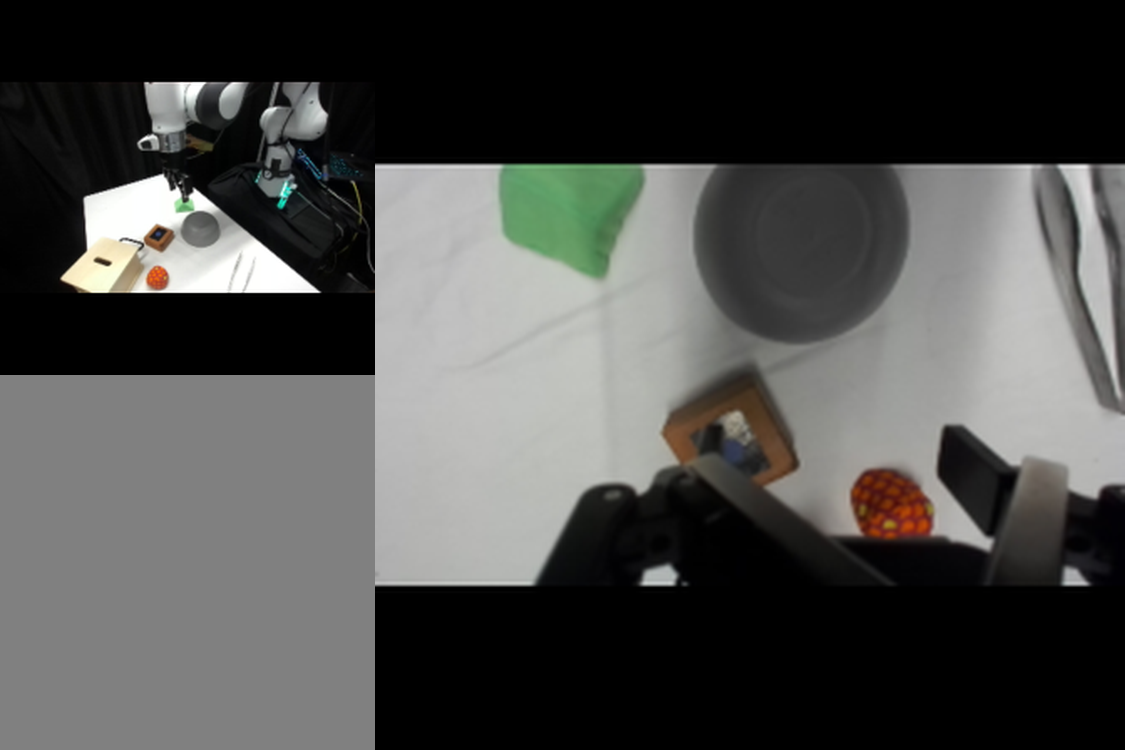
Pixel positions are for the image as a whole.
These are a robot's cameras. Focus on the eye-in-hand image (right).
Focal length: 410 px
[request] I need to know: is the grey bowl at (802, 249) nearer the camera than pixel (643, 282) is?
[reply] yes
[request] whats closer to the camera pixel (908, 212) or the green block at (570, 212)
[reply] green block at (570, 212)
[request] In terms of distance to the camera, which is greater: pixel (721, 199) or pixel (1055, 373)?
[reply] pixel (1055, 373)
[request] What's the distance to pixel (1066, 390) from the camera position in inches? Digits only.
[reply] 14.9
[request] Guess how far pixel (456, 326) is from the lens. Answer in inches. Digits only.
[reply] 13.9
